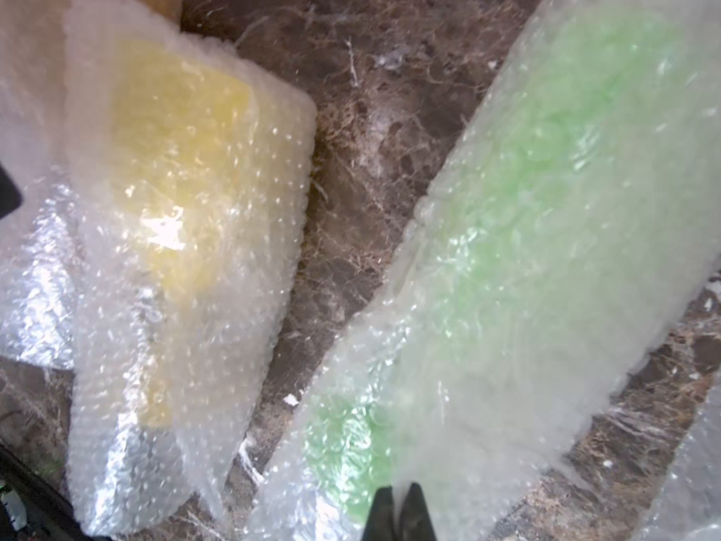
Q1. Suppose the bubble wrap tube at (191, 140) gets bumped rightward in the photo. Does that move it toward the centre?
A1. Yes.

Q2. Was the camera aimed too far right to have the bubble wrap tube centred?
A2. Yes.

